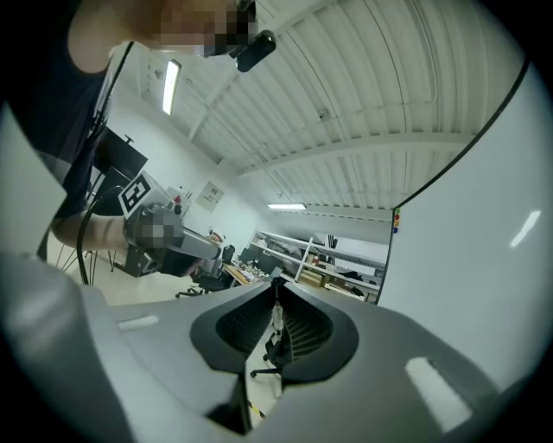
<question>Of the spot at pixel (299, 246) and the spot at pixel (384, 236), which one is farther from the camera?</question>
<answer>The spot at pixel (299, 246)</answer>
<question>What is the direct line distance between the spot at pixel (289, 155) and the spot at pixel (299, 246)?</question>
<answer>7.0 feet</answer>
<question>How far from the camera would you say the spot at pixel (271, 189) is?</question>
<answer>10.8 feet</answer>
